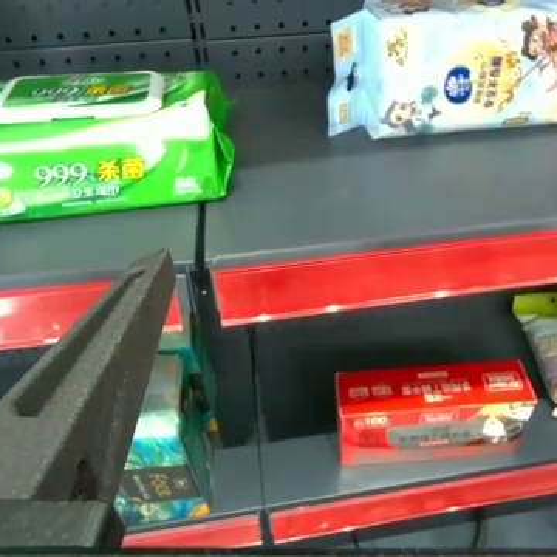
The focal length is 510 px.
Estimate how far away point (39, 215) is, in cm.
37.8
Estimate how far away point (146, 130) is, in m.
0.356
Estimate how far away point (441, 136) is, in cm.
47.3
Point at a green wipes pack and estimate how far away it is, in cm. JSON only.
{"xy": [61, 146], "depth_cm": 35.1}
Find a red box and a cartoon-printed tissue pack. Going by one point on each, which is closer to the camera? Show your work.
Red box: pixel (429, 412), depth ≈ 60.2 cm
Cartoon-printed tissue pack: pixel (449, 64), depth ≈ 42.5 cm
Depths: 42.5 < 60.2
Closer to the camera: cartoon-printed tissue pack
